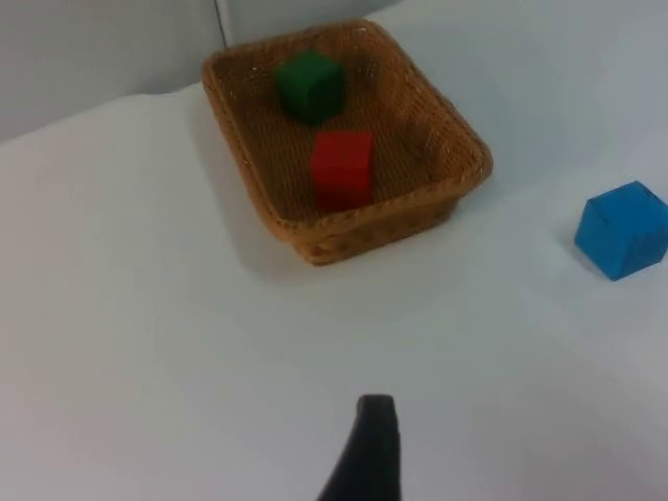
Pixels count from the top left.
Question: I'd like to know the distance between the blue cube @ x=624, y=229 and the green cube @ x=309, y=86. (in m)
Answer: About 0.312 meters.

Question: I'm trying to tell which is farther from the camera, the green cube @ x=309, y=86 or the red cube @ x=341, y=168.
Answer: The green cube.

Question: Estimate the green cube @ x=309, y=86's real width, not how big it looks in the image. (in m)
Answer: About 0.072 meters.

